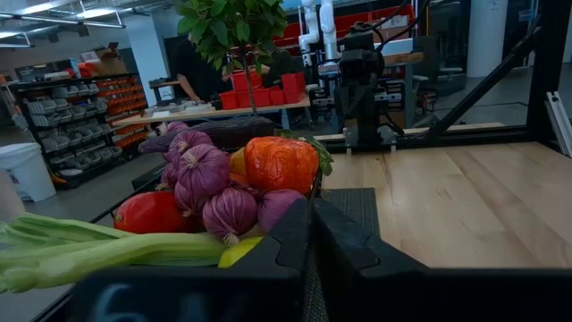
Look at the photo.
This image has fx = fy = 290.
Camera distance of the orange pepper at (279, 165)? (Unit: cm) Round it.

Approx. 28 cm

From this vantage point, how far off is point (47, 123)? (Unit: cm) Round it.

Approx. 349 cm

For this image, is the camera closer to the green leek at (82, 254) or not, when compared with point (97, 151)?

Yes

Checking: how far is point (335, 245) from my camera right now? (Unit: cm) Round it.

Approx. 8 cm

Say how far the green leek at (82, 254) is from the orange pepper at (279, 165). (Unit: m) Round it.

Approx. 0.17 m

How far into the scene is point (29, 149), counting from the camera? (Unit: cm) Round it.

Approx. 319 cm

